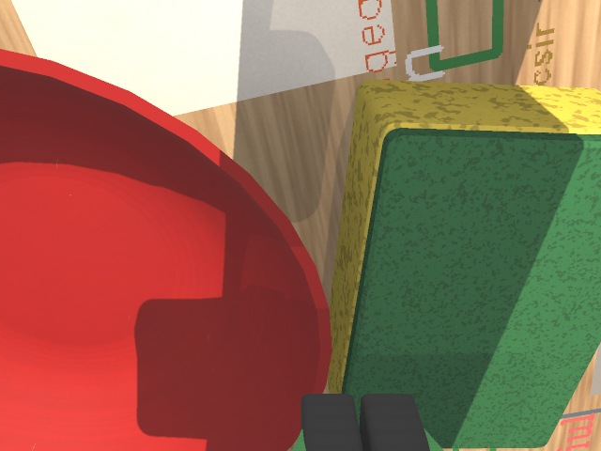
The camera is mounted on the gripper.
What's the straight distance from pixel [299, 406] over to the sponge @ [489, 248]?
Approximately 7 centimetres
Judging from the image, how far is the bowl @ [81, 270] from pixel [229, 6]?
Approximately 9 centimetres
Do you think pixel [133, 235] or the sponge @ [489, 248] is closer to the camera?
The sponge @ [489, 248]
